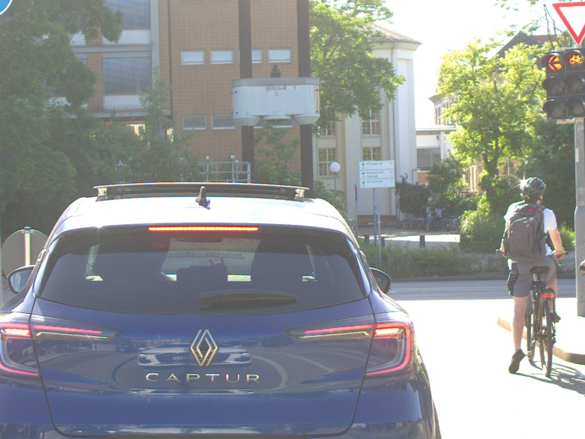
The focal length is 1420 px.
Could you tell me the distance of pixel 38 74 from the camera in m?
53.3

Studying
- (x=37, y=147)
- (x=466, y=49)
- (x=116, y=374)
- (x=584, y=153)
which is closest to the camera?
(x=116, y=374)

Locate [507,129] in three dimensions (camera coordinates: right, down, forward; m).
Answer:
(11.54, -4.76, 76.66)

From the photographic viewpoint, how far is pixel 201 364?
15.8 ft

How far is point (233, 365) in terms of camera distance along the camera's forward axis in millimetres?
4823

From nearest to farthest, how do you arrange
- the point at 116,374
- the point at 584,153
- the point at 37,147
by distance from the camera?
the point at 116,374
the point at 584,153
the point at 37,147

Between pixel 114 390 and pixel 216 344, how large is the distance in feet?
1.30

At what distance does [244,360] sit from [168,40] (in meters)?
75.4

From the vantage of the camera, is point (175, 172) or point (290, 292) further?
point (175, 172)

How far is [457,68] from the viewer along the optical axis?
79.5 meters

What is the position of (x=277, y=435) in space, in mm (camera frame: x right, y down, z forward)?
(-50, 734, 4862)

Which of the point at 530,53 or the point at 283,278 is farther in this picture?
the point at 530,53

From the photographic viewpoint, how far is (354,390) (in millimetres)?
4937

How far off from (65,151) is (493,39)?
88.0 ft

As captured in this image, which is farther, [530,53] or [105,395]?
[530,53]

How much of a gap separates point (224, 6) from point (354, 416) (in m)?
75.7

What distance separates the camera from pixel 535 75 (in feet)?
259

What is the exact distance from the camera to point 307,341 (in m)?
4.91

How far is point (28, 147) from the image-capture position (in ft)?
178

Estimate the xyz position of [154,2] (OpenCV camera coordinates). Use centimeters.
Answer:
(-771, -1205, 7946)

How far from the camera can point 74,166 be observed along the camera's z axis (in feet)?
177

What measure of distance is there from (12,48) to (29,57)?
9.05 m

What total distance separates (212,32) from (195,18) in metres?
1.19
